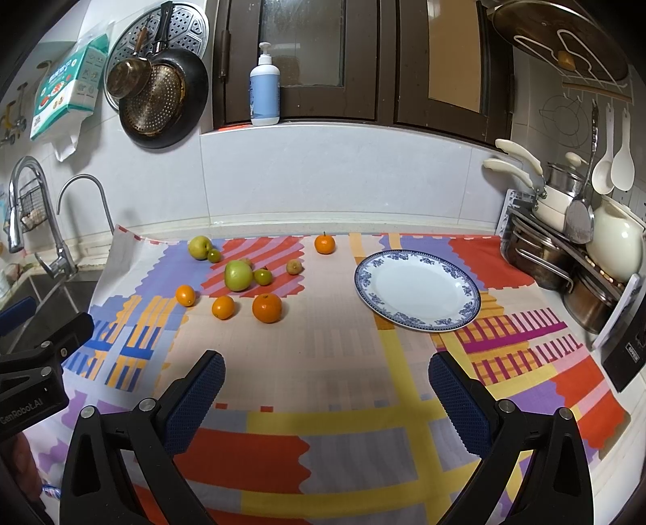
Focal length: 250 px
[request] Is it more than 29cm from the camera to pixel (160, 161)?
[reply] Yes.
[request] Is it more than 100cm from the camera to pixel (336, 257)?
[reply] No.
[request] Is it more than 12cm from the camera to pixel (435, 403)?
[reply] Yes.
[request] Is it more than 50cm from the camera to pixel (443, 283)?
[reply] No.
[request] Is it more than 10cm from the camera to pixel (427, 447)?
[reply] Yes.
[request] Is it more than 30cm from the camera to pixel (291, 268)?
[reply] Yes.
